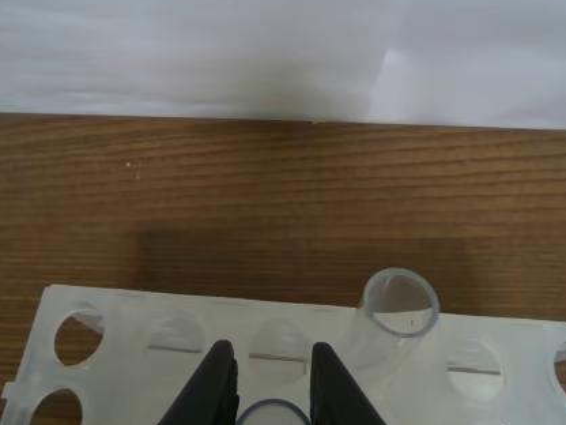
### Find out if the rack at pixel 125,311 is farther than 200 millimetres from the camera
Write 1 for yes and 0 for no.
0

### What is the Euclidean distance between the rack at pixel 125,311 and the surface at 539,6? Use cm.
22.4 centimetres

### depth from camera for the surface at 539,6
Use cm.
20.7 centimetres

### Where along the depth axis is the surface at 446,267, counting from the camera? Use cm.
24.2 centimetres

